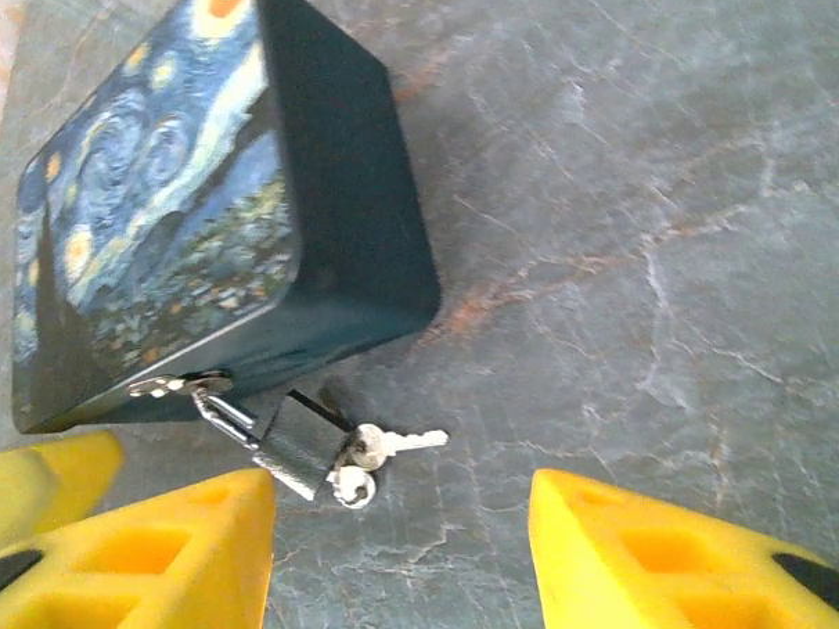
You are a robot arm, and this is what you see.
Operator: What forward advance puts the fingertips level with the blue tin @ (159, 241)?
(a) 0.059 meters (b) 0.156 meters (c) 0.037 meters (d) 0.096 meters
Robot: (d) 0.096 meters
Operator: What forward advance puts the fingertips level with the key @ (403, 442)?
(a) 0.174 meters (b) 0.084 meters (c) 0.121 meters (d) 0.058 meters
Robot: (b) 0.084 meters
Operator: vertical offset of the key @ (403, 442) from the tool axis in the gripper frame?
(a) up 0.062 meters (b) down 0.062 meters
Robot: (b) down 0.062 meters
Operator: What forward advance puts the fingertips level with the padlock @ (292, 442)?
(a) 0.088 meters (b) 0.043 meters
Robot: (a) 0.088 meters
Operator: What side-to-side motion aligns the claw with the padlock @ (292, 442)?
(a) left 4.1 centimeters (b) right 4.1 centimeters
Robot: (a) left 4.1 centimeters
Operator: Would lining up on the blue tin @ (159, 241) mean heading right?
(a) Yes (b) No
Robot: (b) No
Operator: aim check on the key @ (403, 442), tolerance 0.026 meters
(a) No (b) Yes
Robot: (a) No
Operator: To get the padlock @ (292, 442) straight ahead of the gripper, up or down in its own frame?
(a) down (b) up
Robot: (a) down
